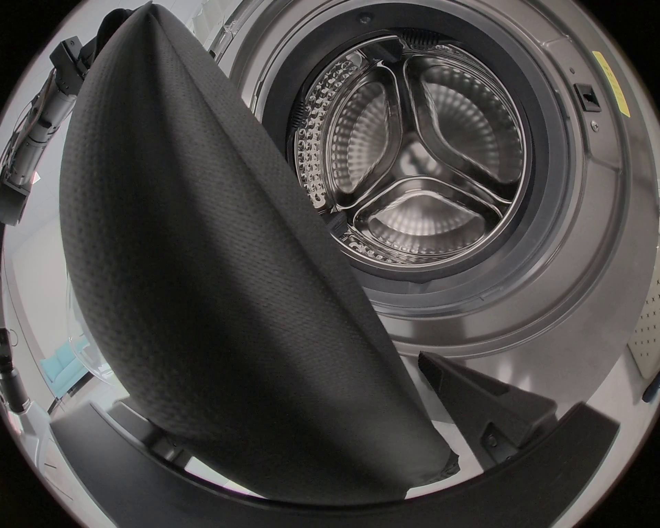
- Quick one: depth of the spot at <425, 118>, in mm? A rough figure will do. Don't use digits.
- two hundred eighty-two millimetres
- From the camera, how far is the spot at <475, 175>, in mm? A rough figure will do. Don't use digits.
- two hundred eighty-four millimetres
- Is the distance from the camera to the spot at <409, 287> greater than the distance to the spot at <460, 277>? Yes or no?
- yes
